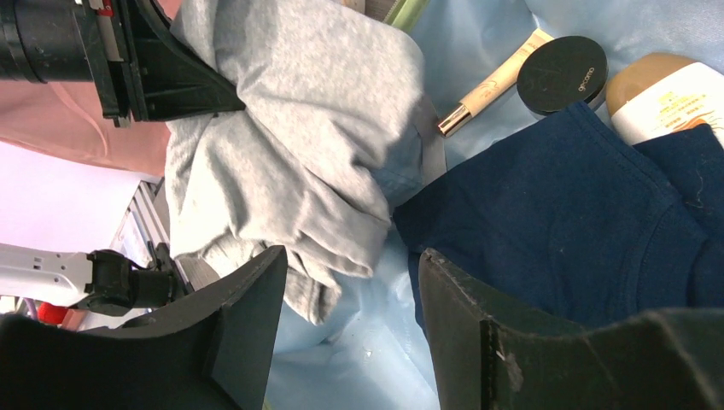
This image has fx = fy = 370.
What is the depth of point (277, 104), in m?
0.274
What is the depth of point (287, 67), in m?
0.271
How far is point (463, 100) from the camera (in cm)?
31.5
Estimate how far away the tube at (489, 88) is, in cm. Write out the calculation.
True size ≈ 12.2 cm
Edges: (442, 133), (548, 35)
Apparent size = sqrt((548 - 442)^2 + (133 - 35)^2) = 144 px
Depth = focal length * true size / apparent size = 370 * 12.2 / 144 = 31.3 cm
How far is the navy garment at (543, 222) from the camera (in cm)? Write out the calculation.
True size ≈ 18.8 cm
Edges: (407, 246), (680, 199)
Apparent size = sqrt((680 - 407)^2 + (246 - 199)^2) = 277 px
Depth = focal length * true size / apparent size = 370 * 18.8 / 277 = 25.1 cm
